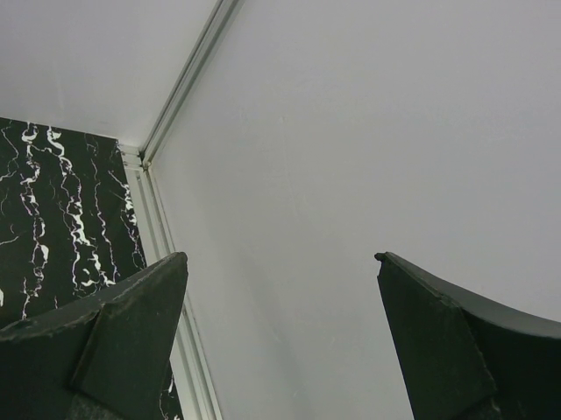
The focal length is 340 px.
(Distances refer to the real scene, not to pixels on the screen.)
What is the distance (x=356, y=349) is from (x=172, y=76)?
59.5 cm

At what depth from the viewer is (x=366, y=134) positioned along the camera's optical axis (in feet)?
1.30

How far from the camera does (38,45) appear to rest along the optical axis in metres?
0.54

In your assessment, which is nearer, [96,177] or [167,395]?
[167,395]

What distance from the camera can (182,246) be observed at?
68.3cm

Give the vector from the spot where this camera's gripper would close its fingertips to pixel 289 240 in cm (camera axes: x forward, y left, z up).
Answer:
(32.9, -1.0, -1.7)

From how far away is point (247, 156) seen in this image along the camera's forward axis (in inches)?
21.63

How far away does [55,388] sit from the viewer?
65 millimetres

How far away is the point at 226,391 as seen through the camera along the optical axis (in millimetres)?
567

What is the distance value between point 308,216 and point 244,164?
16.1 centimetres

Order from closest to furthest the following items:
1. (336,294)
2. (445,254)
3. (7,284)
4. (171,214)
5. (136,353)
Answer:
(136,353) < (445,254) < (336,294) < (7,284) < (171,214)

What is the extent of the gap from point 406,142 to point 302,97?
6.72 inches

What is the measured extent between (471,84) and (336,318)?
291 millimetres

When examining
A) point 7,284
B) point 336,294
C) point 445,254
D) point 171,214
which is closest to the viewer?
point 445,254

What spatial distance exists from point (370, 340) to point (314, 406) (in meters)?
0.13

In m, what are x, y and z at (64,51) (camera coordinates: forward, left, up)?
(0.559, 0.362, 0.268)

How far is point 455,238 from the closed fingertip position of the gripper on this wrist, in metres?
0.24

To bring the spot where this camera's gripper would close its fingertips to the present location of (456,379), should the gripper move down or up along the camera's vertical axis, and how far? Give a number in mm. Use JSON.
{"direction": "down", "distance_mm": 20}

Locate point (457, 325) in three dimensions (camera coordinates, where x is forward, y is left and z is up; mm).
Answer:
(80, -41, -26)

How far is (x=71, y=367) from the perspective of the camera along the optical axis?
6.9 centimetres

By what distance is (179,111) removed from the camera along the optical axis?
71.0cm

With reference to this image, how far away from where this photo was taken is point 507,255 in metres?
0.29

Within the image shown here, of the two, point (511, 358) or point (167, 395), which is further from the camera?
point (167, 395)

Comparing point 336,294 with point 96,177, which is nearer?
point 336,294

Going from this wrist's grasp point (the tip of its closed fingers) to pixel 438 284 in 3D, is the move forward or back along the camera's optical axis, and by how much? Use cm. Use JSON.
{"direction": "back", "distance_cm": 4.8}

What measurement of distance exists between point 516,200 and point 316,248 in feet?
0.74

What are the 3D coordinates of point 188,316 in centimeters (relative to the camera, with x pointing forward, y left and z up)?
(63.8, 17.7, -19.1)
